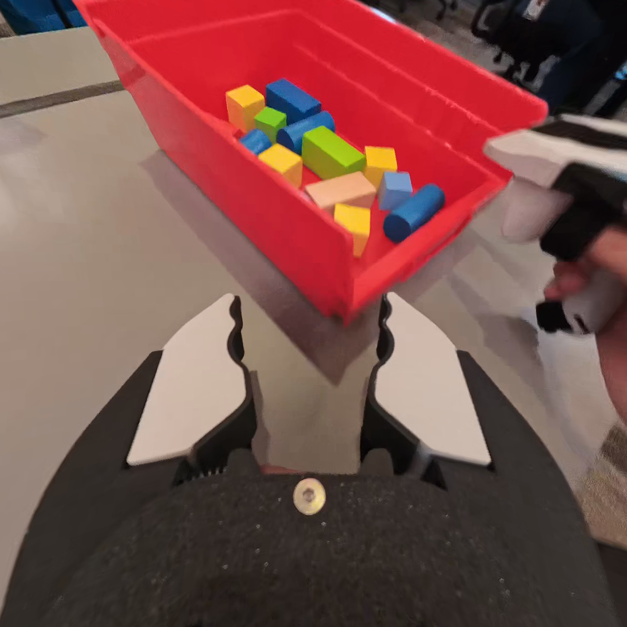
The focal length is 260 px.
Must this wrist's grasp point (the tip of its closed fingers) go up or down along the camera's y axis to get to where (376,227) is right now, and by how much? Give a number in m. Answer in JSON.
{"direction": "up", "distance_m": 0.075}

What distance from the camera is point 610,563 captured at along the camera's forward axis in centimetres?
15.9

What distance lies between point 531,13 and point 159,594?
214.3 cm

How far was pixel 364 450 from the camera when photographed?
0.171 metres

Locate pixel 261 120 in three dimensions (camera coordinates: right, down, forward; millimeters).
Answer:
(-55, -202, 275)

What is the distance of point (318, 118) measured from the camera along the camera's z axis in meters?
0.277

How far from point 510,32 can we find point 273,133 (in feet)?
6.278

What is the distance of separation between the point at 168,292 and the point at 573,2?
1976 millimetres

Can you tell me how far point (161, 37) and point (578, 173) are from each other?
0.330m

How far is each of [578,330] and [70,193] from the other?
0.434m

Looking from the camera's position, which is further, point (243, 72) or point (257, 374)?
point (243, 72)

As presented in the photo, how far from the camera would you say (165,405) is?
70 mm

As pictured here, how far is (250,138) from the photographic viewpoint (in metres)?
0.250

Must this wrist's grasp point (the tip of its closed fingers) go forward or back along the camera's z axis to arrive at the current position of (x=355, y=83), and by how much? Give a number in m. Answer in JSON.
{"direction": "forward", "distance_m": 0.134}

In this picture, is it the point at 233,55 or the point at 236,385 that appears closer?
the point at 236,385

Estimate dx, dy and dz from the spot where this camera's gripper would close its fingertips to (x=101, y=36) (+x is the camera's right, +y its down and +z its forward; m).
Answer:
(-0.149, -0.187, 0.043)

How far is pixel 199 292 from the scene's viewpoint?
21.0cm

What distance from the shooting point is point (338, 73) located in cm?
28.3

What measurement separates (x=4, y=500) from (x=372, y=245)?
29.6cm

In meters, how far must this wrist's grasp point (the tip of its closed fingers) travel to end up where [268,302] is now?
0.078

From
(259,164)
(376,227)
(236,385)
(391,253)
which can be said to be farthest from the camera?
(376,227)

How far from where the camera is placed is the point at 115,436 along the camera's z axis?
0.063 metres

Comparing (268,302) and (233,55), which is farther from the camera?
(233,55)

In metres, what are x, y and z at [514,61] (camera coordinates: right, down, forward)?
(1.103, -1.385, 1.446)

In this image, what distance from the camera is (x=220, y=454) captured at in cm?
6.7

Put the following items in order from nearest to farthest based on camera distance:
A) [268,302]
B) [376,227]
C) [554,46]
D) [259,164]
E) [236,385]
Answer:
[236,385], [259,164], [268,302], [376,227], [554,46]

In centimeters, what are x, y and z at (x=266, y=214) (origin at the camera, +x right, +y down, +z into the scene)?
(-3.0, -6.4, 16.9)
